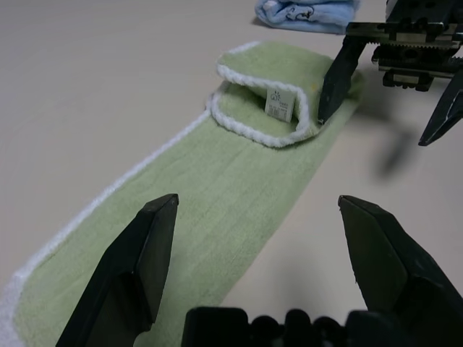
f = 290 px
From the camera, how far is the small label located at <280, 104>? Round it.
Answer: 25 cm
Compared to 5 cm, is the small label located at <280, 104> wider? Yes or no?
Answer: no
